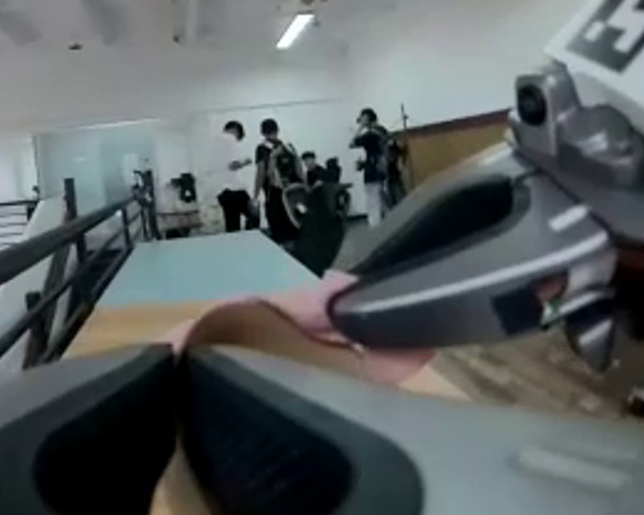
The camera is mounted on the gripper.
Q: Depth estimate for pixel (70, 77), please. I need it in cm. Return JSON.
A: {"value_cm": 447.2}
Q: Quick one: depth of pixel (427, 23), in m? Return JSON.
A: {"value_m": 4.420}
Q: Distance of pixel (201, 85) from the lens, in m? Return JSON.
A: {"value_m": 5.407}
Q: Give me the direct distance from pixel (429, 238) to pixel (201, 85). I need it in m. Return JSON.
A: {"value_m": 6.205}
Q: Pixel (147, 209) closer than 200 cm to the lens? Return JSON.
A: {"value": false}
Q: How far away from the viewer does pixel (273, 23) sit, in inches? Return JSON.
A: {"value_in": 213.4}
